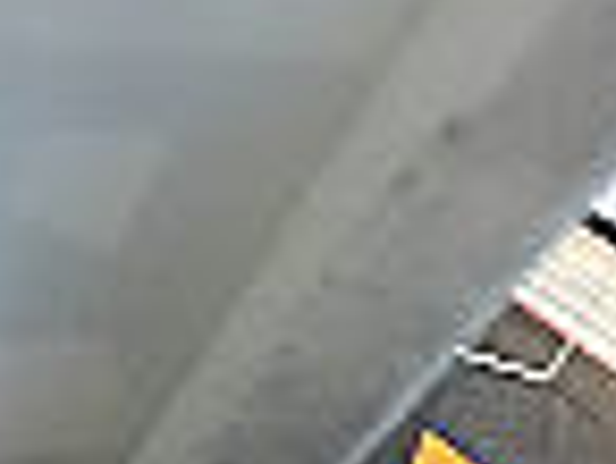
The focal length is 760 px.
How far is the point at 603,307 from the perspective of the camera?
3.238 m

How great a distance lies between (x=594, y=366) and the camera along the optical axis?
284.9 cm

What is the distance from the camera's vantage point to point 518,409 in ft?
7.666

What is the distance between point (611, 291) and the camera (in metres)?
3.431

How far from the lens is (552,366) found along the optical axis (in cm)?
267.6
